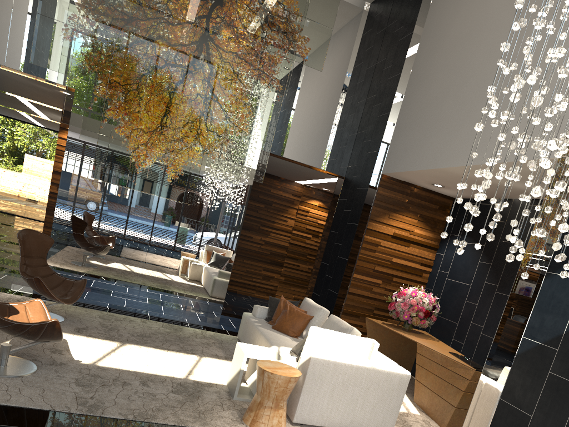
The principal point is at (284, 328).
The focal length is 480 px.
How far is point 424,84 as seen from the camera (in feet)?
20.7

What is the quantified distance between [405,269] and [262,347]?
3.53 metres

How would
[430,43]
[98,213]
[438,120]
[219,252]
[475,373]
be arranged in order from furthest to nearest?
1. [219,252]
2. [98,213]
3. [430,43]
4. [438,120]
5. [475,373]

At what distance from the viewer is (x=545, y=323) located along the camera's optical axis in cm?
381

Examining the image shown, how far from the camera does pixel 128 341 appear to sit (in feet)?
17.8

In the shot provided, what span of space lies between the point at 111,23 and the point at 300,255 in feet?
20.9

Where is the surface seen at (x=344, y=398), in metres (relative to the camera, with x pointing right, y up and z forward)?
(0.54, -0.63, 4.32)

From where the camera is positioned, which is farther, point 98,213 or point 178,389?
point 98,213

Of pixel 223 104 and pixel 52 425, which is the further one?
pixel 223 104

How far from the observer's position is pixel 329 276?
8050 mm

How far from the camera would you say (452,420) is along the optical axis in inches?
207

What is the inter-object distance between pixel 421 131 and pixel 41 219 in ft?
43.2

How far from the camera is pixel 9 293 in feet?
19.8

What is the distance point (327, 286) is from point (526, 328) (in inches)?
172

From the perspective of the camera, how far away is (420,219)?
7312 millimetres

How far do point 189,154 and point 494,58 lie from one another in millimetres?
3881

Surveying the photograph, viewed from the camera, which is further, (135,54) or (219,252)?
(219,252)

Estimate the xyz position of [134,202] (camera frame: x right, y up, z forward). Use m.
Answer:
(-2.33, 1.96, 7.42)

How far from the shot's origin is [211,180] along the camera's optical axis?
766cm

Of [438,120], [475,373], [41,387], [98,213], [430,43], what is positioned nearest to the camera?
[41,387]

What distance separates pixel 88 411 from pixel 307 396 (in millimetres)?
1779

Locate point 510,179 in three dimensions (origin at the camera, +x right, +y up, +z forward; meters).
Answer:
(0.99, 0.65, 2.09)

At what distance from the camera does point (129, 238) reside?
7538 millimetres
